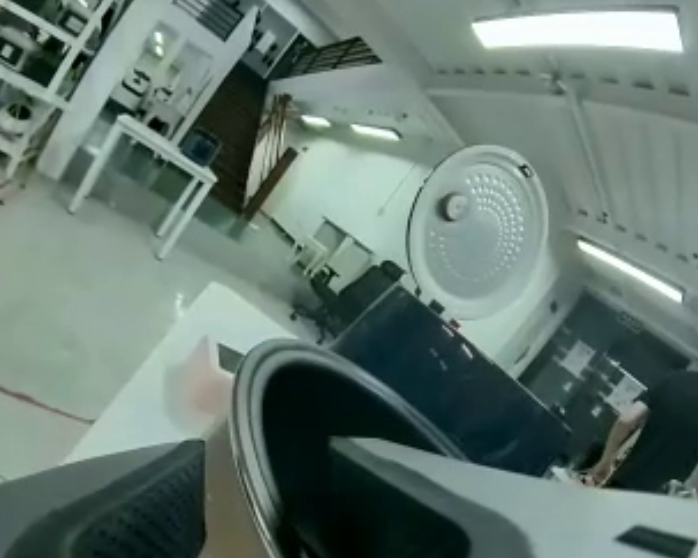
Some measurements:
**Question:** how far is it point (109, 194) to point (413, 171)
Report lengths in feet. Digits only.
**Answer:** 12.3

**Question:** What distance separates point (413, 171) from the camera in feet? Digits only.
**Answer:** 15.4

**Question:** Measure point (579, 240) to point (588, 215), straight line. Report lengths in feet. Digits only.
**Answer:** 1.6

